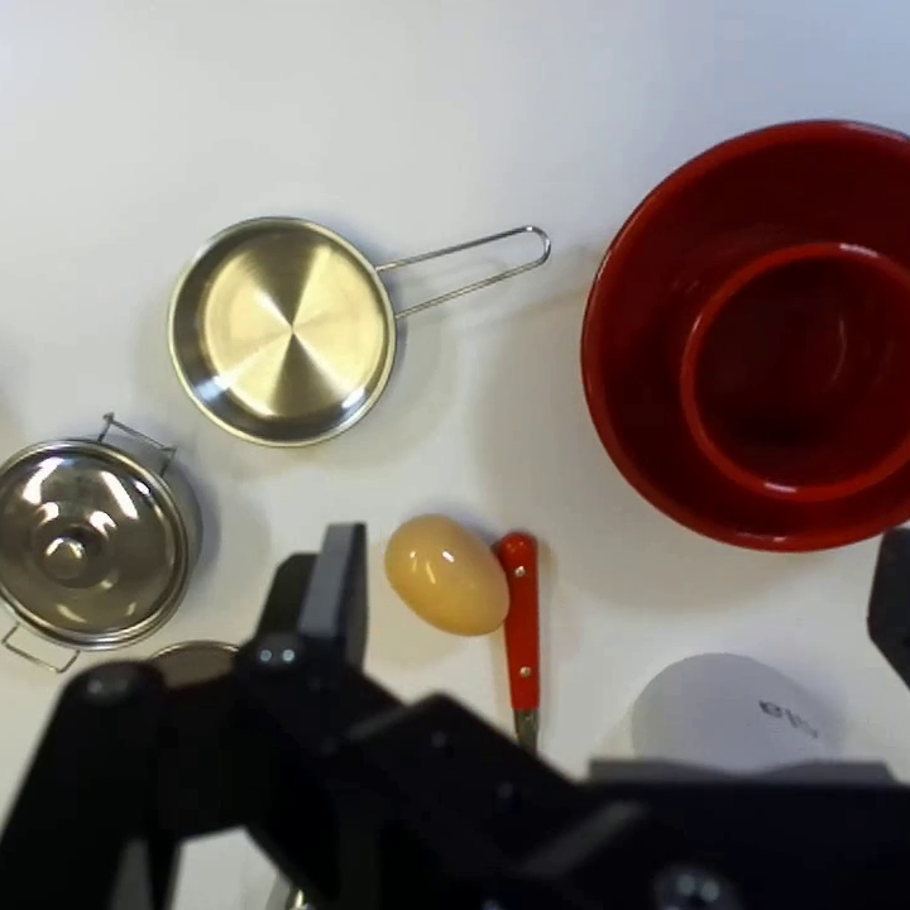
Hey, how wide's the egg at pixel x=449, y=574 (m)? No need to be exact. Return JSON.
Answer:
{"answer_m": 0.04}
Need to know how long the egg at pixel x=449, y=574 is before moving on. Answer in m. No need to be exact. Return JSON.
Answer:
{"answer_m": 0.06}
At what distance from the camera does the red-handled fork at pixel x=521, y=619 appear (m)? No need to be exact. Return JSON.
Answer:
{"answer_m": 0.43}
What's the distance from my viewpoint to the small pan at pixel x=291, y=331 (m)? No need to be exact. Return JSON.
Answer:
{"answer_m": 0.41}
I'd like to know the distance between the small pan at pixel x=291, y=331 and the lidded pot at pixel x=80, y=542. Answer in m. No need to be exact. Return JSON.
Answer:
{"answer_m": 0.13}
